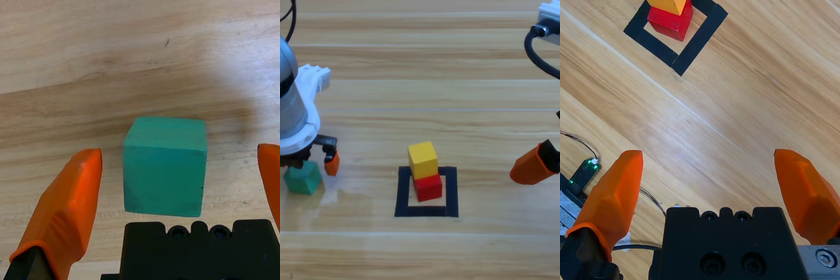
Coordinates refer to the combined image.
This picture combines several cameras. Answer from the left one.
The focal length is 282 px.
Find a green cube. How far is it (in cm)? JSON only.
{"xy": [166, 166], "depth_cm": 13.5}
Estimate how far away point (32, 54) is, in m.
0.16
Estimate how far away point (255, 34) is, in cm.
14.5
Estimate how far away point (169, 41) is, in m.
0.15
